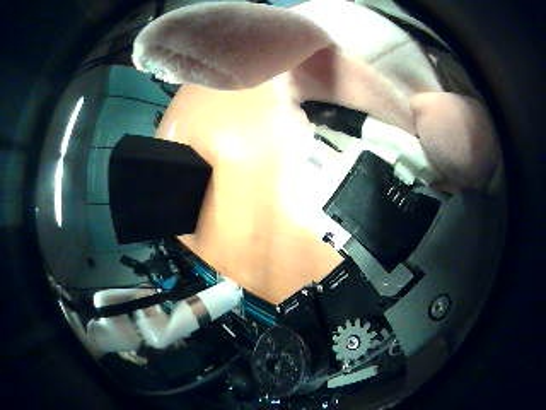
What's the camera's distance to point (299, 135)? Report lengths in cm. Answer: about 21.1 centimeters
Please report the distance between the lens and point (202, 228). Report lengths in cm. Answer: about 41.1 centimeters
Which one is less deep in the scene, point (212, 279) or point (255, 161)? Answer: point (255, 161)
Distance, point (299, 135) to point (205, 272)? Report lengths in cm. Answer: about 64.2 centimeters
